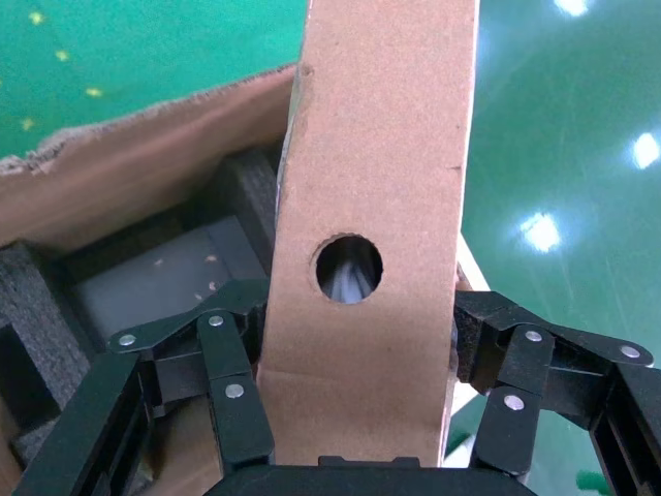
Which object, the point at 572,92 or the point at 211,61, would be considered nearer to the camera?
the point at 211,61

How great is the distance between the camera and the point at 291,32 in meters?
0.594

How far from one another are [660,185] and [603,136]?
0.146 m

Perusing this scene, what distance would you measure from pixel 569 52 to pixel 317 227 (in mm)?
835

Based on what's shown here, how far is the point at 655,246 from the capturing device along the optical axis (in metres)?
0.795

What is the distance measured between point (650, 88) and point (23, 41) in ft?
3.206

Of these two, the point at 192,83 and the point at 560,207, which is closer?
the point at 192,83

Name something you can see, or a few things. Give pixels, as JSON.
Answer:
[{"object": "cardboard box", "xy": [375, 206]}]

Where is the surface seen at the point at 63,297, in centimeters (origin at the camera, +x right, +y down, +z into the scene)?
(-27.3, 5.0, 45.0)

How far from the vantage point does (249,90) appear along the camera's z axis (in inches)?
14.44

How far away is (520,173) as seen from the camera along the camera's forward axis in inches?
28.49

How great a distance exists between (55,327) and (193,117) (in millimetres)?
233

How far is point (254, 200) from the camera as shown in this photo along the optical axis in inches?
19.33

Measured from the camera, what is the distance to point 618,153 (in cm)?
78.7

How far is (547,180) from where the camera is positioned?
0.739 meters

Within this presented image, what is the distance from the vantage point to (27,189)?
1.047ft

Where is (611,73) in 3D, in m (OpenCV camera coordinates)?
(0.492, -0.305, 0.798)

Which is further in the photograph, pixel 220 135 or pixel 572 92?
pixel 572 92
